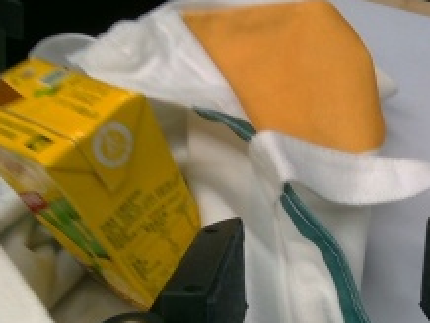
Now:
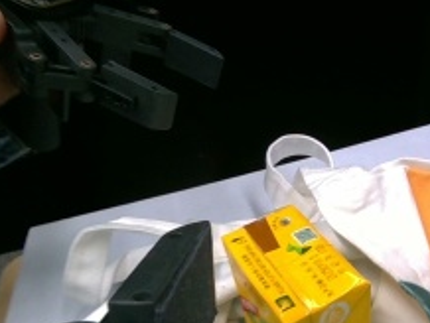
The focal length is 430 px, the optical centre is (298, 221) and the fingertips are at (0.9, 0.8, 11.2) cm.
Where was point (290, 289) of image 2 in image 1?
[44, 128]
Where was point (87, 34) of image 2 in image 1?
out of view
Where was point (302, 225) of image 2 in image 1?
[49, 68]
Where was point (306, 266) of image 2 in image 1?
[62, 103]
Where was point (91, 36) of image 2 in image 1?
out of view
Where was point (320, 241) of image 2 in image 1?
[75, 77]
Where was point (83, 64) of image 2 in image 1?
out of view
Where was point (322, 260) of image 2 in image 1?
[80, 91]
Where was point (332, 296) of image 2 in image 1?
[99, 118]
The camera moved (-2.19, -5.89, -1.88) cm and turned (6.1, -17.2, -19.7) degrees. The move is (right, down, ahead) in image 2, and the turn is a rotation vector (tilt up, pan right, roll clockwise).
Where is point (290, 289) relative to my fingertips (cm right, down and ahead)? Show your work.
In image 1: (44, 128)
Lens distortion: small
Without the rotation = (44, 128) rotated by (-6.1, 17.2, 19.7) degrees = (229, 132)
Disparity in y = 132 - 289 = -157 px
Pixels from centre = 132 - 221 = -89 px
Depth = (focal length · move down - pixels from centre · move ahead) / disparity = (430 · (-5.89) - (-89) · (-1.88)) / (-157) = (-2532.7 - 167.32) / (-157) = -2700.02 / (-157) = 17.2 cm
Right of the camera = (x - centre x) · depth / focal length = (290 - 298) · 17.2 / 430 = -0.3 cm
Down from the camera = (y - centre y) · depth / focal length = (289 - 221) · 17.2 / 430 = 2.7 cm
From the fingertips = (right, down, depth) - fingertips = (-0.3, 2.7, 17.2) - (0.9, 0.8, 11.2) = (-1.2, 1.9, 6.0) cm
Would the fingertips close on that exact spot? no
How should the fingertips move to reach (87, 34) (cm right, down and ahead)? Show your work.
In image 1: out of view, so can't triangulate
Depth by eye ≈ 27.2 cm
Right of the camera ≈ -13.5 cm
Down from the camera ≈ -12.0 cm
From the fingertips = (right, down, depth) - fingertips = (-13.5, -12.0, 27.2) - (0.9, 0.8, 11.2) = (-14.4, -12.8, 16.0) cm
Would the fingertips close on that exact spot? no
